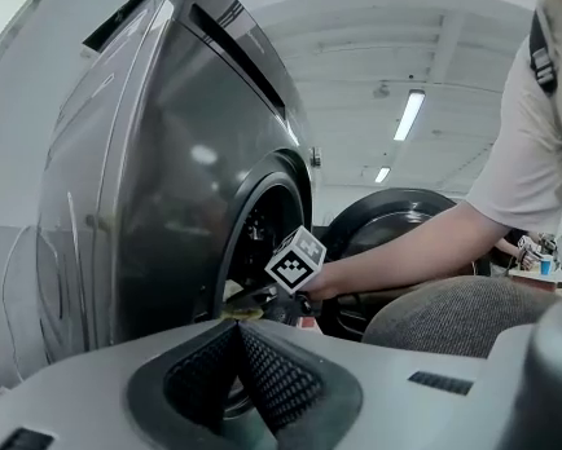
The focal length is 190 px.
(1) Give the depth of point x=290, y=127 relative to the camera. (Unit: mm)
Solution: approx. 300 mm
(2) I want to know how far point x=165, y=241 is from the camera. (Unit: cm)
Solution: approx. 11.1 cm
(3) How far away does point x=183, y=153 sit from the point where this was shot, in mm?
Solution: approx. 116 mm
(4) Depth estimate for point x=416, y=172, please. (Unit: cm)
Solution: approx. 401.9 cm
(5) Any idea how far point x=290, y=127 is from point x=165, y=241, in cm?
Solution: approx. 27.0 cm
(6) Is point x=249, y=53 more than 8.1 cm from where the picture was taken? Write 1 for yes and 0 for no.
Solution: 1
